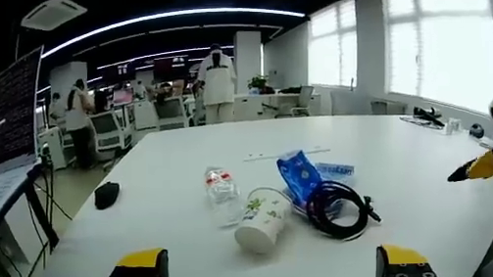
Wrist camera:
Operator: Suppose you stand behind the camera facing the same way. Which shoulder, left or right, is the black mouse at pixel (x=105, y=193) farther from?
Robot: right
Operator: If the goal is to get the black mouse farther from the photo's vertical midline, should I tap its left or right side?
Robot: right
